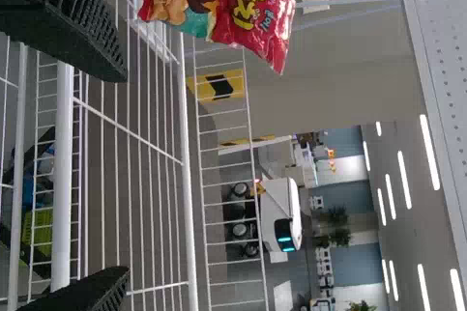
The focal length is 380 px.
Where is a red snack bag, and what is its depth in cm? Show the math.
Pixel: (255, 11)
Edge pixels: (216, 12), (291, 22)
Apparent size = sqrt((291 - 216)^2 + (22 - 12)^2) = 76 px
True size ≈ 10.7 cm
Depth = focal length * true size / apparent size = 380 * 10.7 / 76 = 53.5 cm
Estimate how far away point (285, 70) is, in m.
1.678
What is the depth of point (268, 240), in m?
4.002
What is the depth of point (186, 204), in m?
0.529
